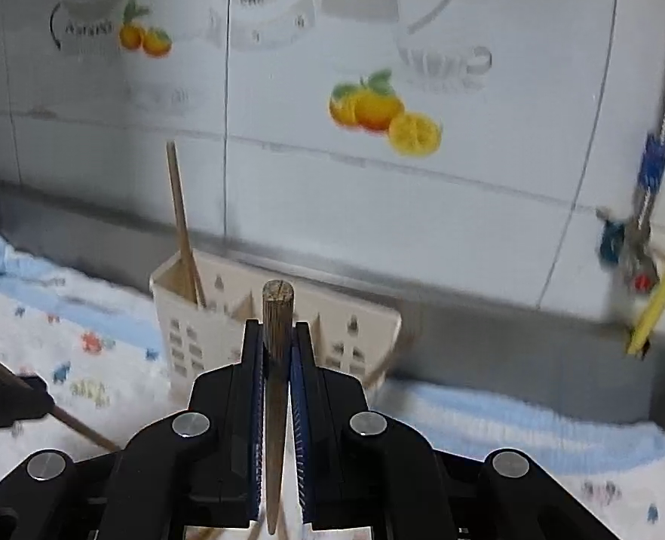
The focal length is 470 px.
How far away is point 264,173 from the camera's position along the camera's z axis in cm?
43.4

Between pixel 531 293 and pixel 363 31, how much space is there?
0.289m

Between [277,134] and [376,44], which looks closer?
[376,44]

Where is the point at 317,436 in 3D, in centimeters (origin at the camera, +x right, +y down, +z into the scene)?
(-0.2, 3.1, 8.4)

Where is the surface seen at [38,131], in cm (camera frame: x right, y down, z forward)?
(-36.9, -16.9, 48.0)

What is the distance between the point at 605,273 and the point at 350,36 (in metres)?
0.322

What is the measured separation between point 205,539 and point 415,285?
0.975 ft

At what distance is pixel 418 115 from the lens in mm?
370

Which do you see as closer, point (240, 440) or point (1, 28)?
point (240, 440)

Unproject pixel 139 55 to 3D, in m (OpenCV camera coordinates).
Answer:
(-0.190, -0.213, 0.398)

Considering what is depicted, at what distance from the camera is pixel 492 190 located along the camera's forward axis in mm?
388

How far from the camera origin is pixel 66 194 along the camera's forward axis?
1.702 feet

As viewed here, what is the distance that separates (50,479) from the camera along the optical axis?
60 mm

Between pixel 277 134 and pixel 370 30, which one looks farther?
pixel 277 134

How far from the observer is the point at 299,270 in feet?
1.488

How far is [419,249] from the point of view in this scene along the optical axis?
1.426 feet

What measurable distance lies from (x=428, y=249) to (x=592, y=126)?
190 millimetres

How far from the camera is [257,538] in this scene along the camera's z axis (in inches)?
12.66

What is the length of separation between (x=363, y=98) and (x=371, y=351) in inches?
8.27

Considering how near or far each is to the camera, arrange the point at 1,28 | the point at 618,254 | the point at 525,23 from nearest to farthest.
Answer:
the point at 525,23
the point at 618,254
the point at 1,28

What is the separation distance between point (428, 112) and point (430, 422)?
0.962 feet

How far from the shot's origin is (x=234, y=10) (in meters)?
0.356

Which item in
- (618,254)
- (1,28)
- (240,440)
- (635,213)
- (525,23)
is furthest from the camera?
(1,28)
